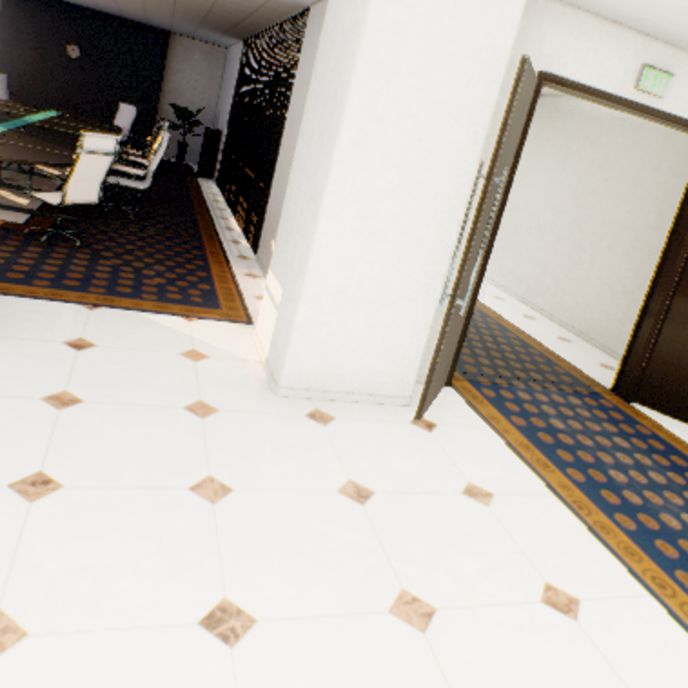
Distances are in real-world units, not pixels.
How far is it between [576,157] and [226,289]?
17.0 feet

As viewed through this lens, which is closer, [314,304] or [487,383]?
[314,304]

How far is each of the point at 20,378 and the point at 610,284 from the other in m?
6.29

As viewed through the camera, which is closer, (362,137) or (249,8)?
(362,137)

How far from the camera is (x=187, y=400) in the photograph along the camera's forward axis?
11.9 feet

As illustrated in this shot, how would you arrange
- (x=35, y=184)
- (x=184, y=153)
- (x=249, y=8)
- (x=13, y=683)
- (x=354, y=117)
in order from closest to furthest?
(x=13, y=683)
(x=354, y=117)
(x=249, y=8)
(x=35, y=184)
(x=184, y=153)

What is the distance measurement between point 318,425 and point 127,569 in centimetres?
155

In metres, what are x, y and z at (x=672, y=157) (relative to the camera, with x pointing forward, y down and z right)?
(6.23, -2.11, 3.69)

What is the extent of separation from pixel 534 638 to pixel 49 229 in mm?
5501

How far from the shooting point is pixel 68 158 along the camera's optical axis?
6181 millimetres

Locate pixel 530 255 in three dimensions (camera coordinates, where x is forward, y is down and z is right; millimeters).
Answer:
(8418, -1343, 2762)

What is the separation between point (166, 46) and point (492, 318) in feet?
36.1

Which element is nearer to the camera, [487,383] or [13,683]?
[13,683]

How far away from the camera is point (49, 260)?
5.28 metres

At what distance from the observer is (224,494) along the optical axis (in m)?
2.89

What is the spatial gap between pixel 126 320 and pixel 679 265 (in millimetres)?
4700

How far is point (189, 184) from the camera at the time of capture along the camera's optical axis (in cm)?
1133

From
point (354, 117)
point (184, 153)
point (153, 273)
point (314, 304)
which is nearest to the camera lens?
point (354, 117)

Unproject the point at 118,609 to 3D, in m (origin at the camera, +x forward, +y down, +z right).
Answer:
(2.19, 0.91, -0.78)

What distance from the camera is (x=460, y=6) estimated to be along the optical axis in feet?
10.6

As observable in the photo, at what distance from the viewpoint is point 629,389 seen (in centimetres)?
551

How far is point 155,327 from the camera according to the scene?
14.7 ft

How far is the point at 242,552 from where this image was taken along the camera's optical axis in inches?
102
